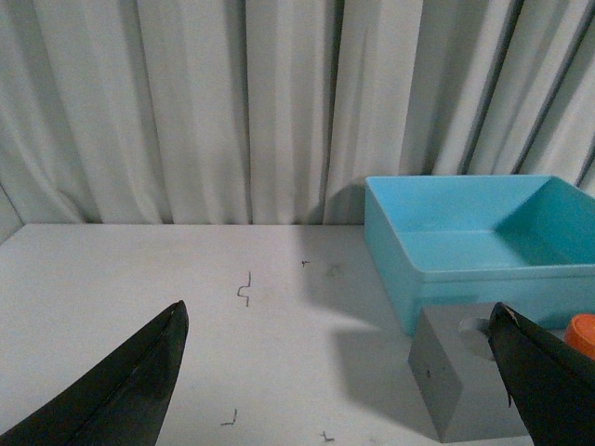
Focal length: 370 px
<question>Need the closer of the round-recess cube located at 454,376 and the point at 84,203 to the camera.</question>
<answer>The round-recess cube located at 454,376</answer>
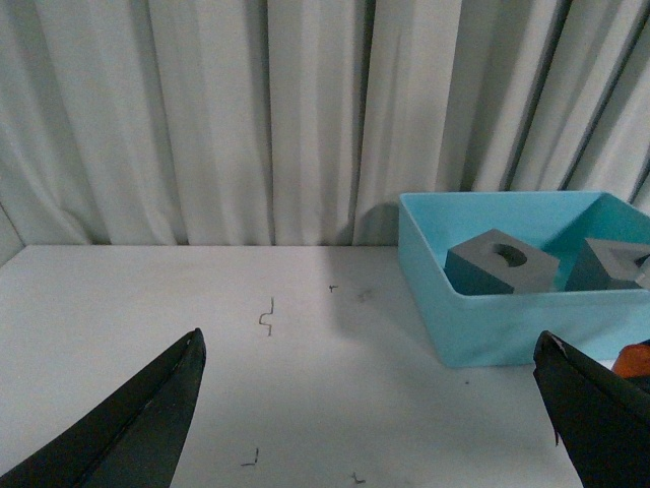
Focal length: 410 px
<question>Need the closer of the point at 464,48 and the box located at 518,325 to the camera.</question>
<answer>The box located at 518,325</answer>
